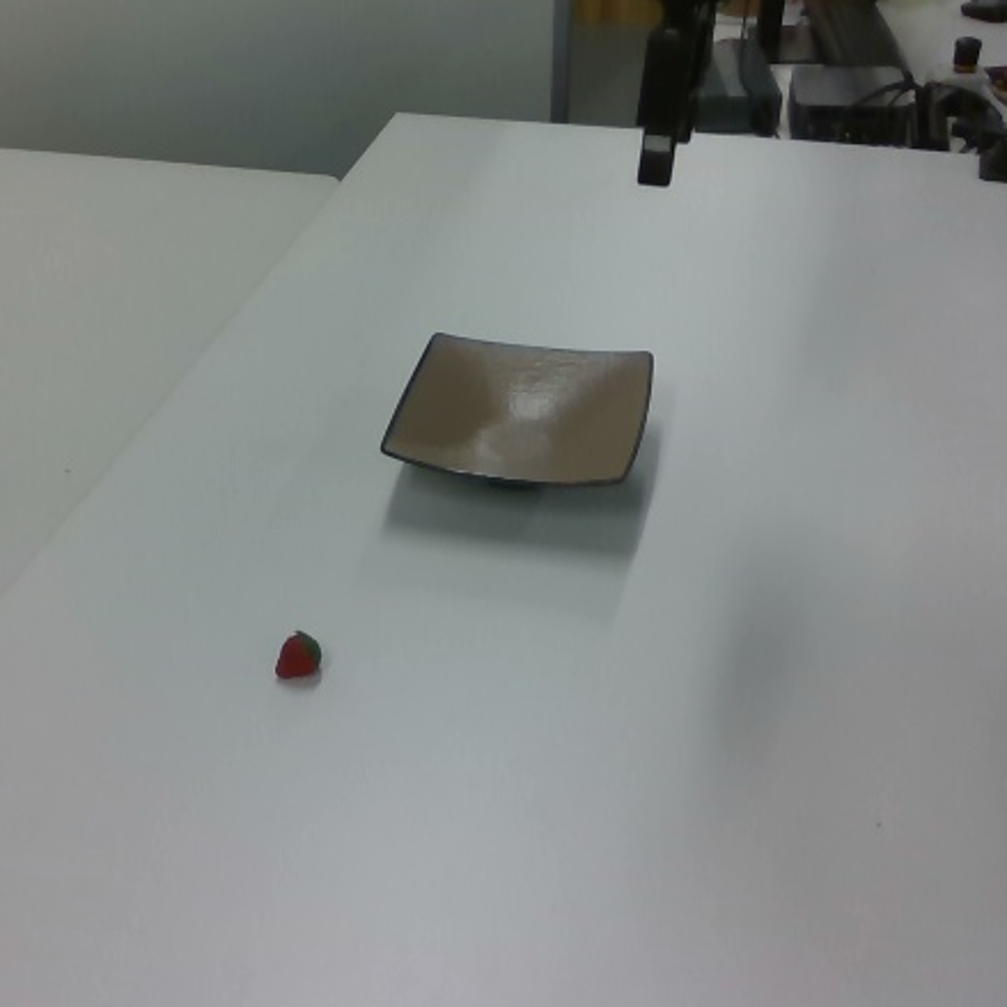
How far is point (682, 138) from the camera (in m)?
1.006
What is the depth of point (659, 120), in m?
0.889
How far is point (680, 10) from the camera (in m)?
0.884
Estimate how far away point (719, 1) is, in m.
0.881
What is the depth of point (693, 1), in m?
0.880
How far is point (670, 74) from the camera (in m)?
0.874
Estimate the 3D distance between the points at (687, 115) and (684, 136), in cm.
1.5
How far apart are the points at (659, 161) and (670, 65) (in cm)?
6.7
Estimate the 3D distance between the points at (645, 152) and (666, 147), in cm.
1.4
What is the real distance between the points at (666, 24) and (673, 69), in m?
0.039
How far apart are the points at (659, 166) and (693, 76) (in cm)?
5.9
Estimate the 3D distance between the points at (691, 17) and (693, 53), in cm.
2.7
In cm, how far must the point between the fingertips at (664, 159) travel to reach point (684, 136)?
4.4
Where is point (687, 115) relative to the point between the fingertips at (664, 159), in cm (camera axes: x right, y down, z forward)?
2.2, -3.6, 2.2
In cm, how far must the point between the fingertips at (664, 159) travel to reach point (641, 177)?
5.0
